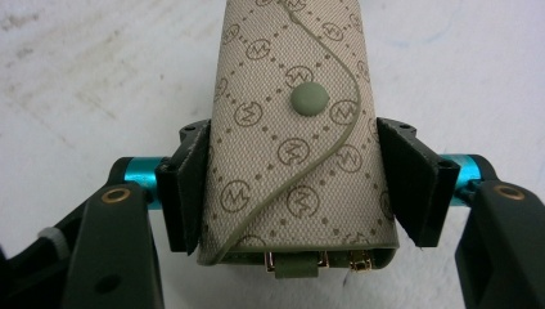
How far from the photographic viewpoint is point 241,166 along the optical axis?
0.08 metres

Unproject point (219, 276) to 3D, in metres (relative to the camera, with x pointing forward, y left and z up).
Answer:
(0.108, 0.021, -0.047)

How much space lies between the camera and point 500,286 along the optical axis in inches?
2.21

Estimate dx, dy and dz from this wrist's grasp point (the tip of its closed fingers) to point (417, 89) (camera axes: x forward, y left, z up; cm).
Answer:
(4.1, -7.1, 4.2)

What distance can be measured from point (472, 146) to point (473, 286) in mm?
92

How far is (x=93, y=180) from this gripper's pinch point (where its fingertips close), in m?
0.09

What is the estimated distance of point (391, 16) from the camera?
7.16 inches

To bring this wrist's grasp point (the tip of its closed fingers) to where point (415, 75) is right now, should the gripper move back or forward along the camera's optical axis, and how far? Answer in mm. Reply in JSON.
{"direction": "forward", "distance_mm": 46}

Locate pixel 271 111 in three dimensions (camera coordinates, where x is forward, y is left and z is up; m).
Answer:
(0.089, 0.000, 0.014)

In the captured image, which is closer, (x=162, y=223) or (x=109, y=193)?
(x=109, y=193)

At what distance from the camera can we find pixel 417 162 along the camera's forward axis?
0.08 meters

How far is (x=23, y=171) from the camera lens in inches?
4.96

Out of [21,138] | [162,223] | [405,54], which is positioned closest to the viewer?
[162,223]

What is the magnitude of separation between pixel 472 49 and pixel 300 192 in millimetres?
163

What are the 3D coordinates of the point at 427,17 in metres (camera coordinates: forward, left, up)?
(0.182, -0.102, 0.090)

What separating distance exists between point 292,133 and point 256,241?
0.109ft

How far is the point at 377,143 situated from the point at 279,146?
34 mm

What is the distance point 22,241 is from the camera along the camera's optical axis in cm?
11.2

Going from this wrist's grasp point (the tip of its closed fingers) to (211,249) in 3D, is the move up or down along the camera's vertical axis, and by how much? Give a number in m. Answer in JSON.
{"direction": "down", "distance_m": 0.020}

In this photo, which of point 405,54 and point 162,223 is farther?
point 405,54

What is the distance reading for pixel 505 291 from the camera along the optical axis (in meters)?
0.06

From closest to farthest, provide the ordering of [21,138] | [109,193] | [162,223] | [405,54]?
[109,193] < [162,223] < [21,138] < [405,54]

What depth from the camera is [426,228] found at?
0.08 m

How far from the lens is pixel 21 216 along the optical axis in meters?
0.12

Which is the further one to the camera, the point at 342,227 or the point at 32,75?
the point at 32,75
